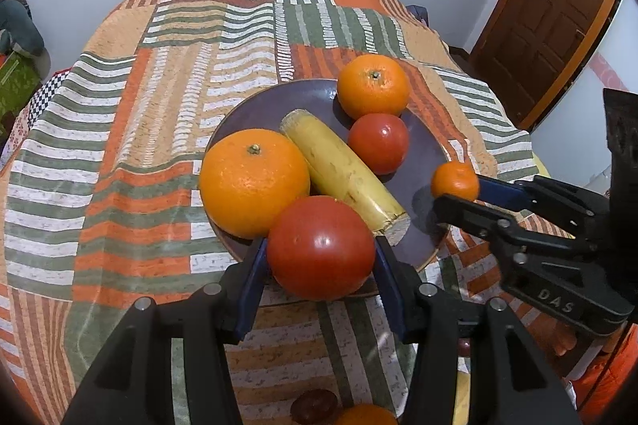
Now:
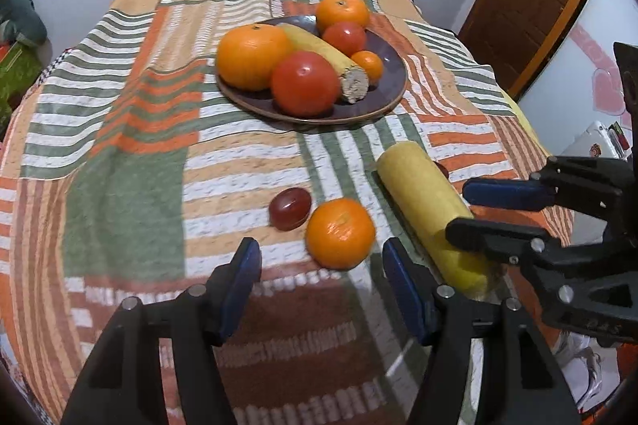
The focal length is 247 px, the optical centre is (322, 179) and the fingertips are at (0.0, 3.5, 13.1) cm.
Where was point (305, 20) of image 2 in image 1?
[323, 95]
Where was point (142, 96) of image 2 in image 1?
[115, 218]
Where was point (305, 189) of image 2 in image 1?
[329, 389]
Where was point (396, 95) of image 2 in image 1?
[442, 235]
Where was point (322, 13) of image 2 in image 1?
[347, 89]
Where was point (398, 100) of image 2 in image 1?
[443, 241]
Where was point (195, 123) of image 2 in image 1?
[185, 280]
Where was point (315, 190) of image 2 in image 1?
[339, 382]
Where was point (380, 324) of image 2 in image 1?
out of view
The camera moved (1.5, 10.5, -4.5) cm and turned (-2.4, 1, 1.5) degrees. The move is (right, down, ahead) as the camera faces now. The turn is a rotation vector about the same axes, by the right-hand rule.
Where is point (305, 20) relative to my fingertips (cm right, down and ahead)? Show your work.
Same point in image 1: (323, 95)
Lens distortion: too large to triangulate
Estimated depth ≈ 26.0 cm
Right of the camera ≈ -2.0 cm
Down from the camera ≈ -19.6 cm
Offset = (right, down, depth) - fingertips = (-2.0, -19.6, 26.0) - (0.0, 3.5, 13.1) = (-2.0, -23.1, 12.9) cm
Between the fingers? no
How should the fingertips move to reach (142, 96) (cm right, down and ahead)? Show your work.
Same point in image 1: (115, 218)
Lens distortion: too large to triangulate
Estimated depth ≈ 17.5 cm
Right of the camera ≈ -16.8 cm
Down from the camera ≈ -7.7 cm
Offset = (right, down, depth) - fingertips = (-16.8, -7.7, 17.5) - (0.0, 3.5, 13.1) = (-16.8, -11.2, 4.4) cm
Between the fingers? no
